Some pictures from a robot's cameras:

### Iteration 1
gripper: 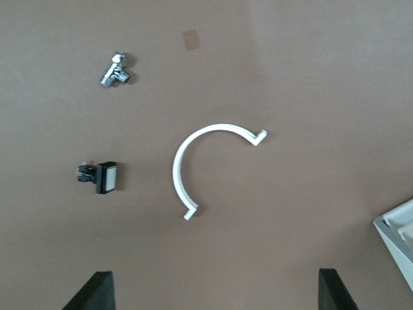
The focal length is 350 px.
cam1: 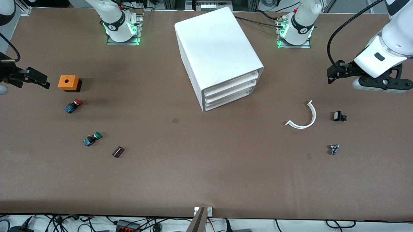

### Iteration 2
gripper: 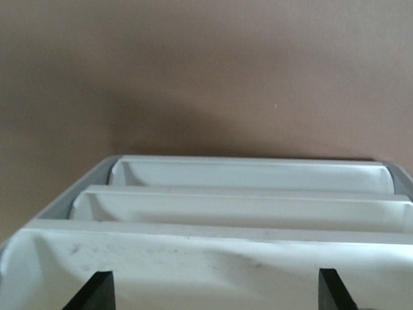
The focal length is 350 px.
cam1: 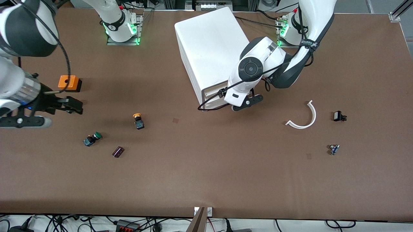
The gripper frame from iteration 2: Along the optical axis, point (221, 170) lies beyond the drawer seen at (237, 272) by 12 cm.
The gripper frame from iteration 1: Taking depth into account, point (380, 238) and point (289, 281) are 17 cm apart.
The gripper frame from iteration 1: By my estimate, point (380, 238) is 57 cm from the camera.
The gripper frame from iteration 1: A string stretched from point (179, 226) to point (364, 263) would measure 33 cm.
